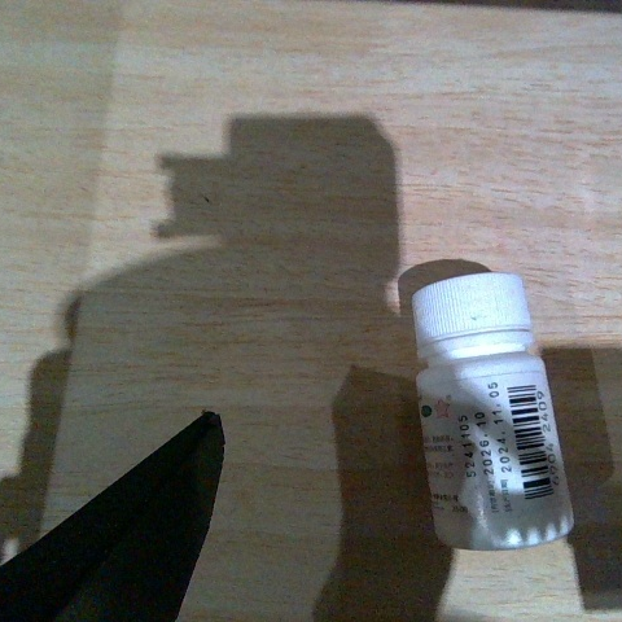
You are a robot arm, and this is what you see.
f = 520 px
How long do you think the medicine bottle located at (491, 442) is? 5.6 centimeters
width of the medicine bottle located at (491, 442)? 2.8 centimeters
Which is nearer in depth, the drawer located at (231, 196) or the medicine bottle located at (491, 442)? the medicine bottle
